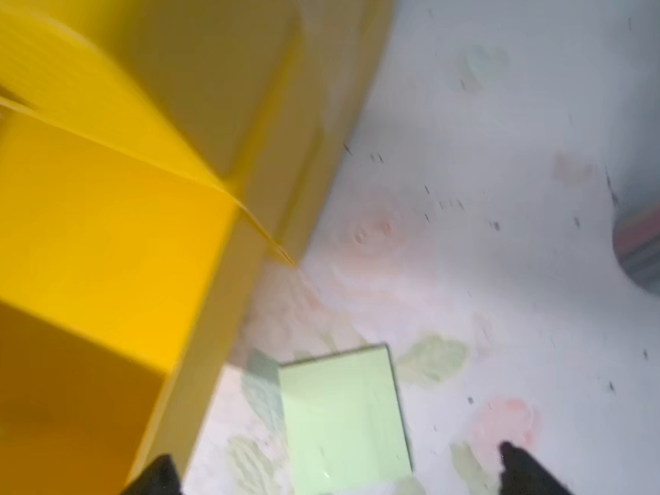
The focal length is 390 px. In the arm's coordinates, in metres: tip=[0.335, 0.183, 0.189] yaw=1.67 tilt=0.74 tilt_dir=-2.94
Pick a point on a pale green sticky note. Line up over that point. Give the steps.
Pale green sticky note: pixel (345, 433)
Going straight down, the gripper lands at: (354, 399)
Offset right in the picture ≈ -0.006 m
Offset up in the picture ≈ -0.021 m
Picture right, in the arm's axes = (cos(yaw), sin(yaw)) = (cos(1.67), sin(1.67)) = (-0.099, 0.995)
Picture up, in the arm's axes = (-sin(yaw), cos(yaw)) = (-0.995, -0.099)
Move = offset right × picture right + offset up × picture up = -0.006 × (-0.099, 0.995) + (-0.021) × (-0.995, -0.099) = (0.021, -0.004) m
New position = tip + move = (0.335, 0.183) + (0.021, -0.004) = (0.356, 0.179) m
Distance to move = √(0.021² + (-0.004)²) = 0.021 m
Lined up already (within 0.02 m)? 0.021 ≥ 0.02, so no
